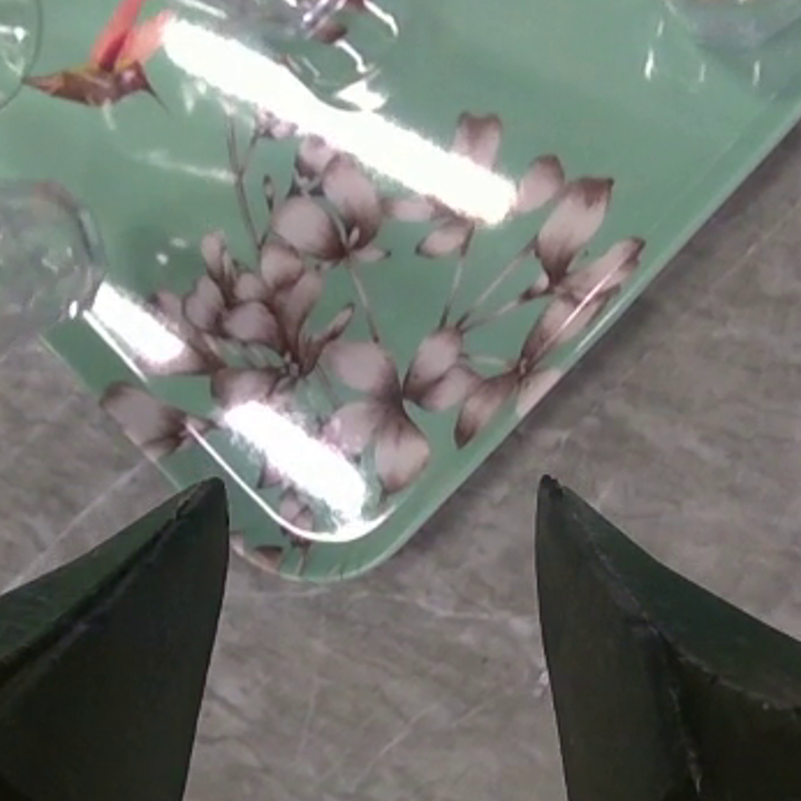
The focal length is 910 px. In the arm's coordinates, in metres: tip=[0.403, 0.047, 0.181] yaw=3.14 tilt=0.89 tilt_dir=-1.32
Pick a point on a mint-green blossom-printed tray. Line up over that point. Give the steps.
Mint-green blossom-printed tray: pixel (316, 332)
Going straight down, the gripper lands at: (546, 436)
Offset right in the image: about -0.082 m
Offset up in the image: about 0.036 m
Image right, in the arm's axes = (cos(yaw), sin(yaw)) = (cos(3.14), sin(3.14)) = (-1.000, 0.002)
Image up, in the arm's axes = (-sin(yaw), cos(yaw)) = (-0.002, -1.000)
Move = offset right * image right + offset up * image up = -0.082 * (-1.000, 0.002) + 0.036 * (-0.002, -1.000) = (0.082, -0.036) m
Target = tip + move = (0.403, 0.047) + (0.082, -0.036) = (0.485, 0.011) m
Length of the move = sqrt(0.082^2 + (-0.036)^2) = 0.090 m
Lined up before the move (within 0.02 m)? 0.090 >= 0.02, so no
